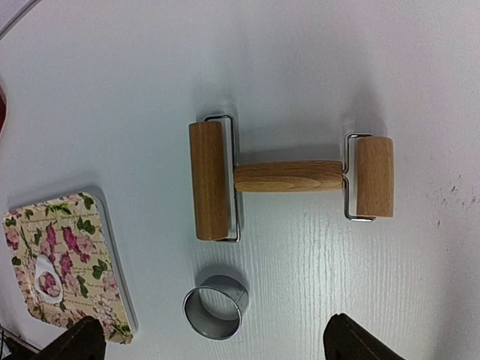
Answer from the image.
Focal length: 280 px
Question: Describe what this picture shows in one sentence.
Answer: A wooden double-ended roller, a round metal ring and a flower-patterned tray or board lie on a pale surface, with dark gripper fingertips at the bottom edge.

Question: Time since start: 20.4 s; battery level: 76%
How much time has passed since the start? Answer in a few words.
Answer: 20.4 s

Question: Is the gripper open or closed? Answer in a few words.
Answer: It is open.

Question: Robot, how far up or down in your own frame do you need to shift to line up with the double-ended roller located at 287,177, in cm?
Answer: Up: 0.4 cm

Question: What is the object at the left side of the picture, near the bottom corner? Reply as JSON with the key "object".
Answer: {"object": "floral-patterned tray or board"}

